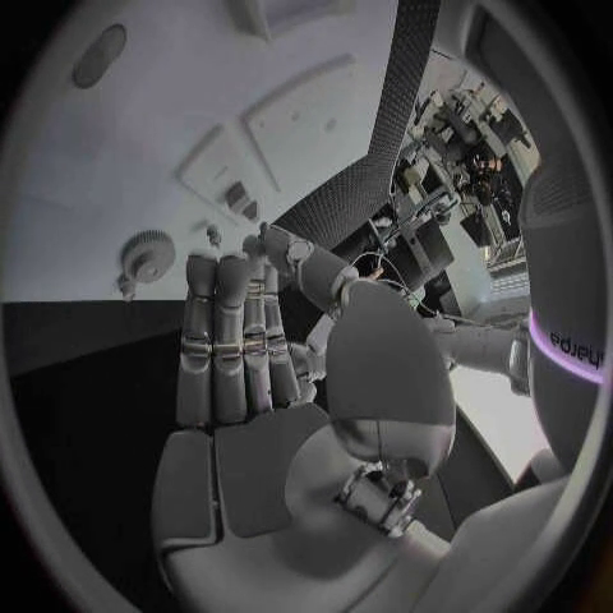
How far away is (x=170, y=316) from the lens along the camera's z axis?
11.10 inches

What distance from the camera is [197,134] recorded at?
0.09 metres

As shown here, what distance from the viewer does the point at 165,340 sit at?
1.045 ft

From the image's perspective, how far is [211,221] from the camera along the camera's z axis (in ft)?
0.58

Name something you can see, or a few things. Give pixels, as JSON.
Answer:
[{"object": "small gear", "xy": [147, 253]}]

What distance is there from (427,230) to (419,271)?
0.894ft

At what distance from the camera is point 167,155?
0.09m

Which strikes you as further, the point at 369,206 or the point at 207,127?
the point at 369,206

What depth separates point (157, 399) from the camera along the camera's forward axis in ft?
0.81

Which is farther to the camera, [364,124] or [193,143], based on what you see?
[364,124]

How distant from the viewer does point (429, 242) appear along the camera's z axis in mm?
1034

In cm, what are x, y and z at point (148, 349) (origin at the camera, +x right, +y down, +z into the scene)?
(-32.2, 7.3, 27.2)

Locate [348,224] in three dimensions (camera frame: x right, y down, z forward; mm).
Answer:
(150, -213, 524)

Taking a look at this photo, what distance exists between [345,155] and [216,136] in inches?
7.48

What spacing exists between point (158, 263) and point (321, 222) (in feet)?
1.12

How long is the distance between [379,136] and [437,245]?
3.831 feet

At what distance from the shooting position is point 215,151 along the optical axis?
11.2 centimetres
